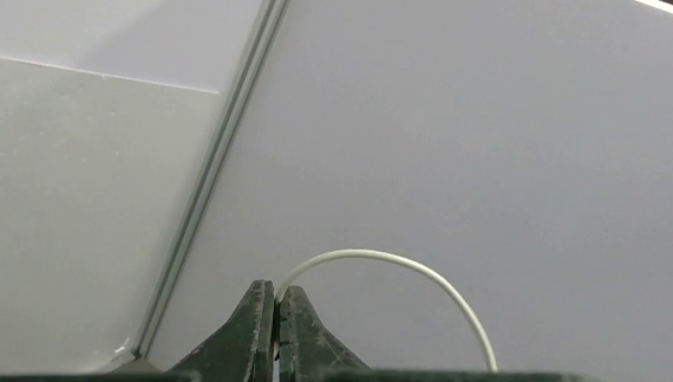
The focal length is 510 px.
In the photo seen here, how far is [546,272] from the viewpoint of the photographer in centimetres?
76.1

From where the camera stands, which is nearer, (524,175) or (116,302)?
(524,175)

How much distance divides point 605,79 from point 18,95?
719mm

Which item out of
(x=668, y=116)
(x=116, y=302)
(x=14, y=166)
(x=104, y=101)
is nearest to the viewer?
(x=14, y=166)

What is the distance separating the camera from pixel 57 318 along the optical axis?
2.521ft

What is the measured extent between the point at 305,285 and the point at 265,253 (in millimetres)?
96

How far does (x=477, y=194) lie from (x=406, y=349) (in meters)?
0.276

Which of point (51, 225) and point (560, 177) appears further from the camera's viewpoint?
point (560, 177)

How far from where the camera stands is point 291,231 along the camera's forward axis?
90.1cm

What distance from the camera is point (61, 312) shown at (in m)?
0.768

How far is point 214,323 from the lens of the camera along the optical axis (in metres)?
0.979

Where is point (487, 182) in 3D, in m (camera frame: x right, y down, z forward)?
(0.218, -0.010, 0.779)

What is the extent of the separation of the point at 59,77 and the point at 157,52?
15.4cm

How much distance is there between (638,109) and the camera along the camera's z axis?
0.703 meters

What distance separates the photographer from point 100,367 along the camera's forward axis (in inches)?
37.47

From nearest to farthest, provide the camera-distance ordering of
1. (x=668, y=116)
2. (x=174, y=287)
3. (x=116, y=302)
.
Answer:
(x=668, y=116) < (x=116, y=302) < (x=174, y=287)

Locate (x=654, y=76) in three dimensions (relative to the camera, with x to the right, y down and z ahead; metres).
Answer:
(0.396, -0.142, 0.694)

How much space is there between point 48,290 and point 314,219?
17.27 inches

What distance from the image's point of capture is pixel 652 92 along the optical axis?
69.6cm

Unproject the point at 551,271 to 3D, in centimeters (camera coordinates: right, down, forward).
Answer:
(30.6, 11.7, 75.8)

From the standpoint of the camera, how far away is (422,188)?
2.667 ft

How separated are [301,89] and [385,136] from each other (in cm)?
16.5

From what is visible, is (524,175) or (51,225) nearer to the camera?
(51,225)
